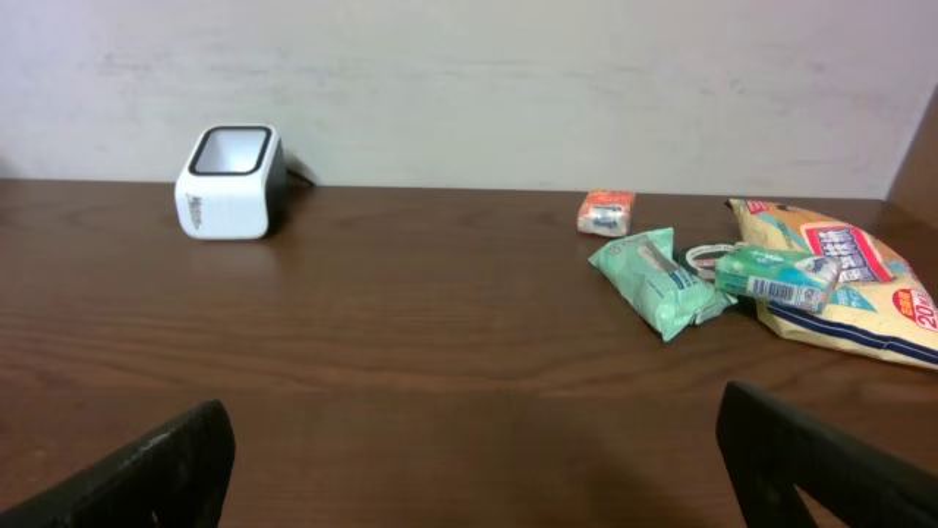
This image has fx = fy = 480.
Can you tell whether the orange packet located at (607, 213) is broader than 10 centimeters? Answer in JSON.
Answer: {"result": false}
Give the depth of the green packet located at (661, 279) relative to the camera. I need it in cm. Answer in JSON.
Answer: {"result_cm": 38}
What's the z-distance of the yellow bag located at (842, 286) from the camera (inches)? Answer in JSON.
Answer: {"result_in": 14}
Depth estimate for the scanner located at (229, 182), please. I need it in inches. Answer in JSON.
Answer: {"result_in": 18}
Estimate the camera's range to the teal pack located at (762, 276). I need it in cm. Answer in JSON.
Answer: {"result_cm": 35}
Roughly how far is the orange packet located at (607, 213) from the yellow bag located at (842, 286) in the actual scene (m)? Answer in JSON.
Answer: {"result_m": 0.21}
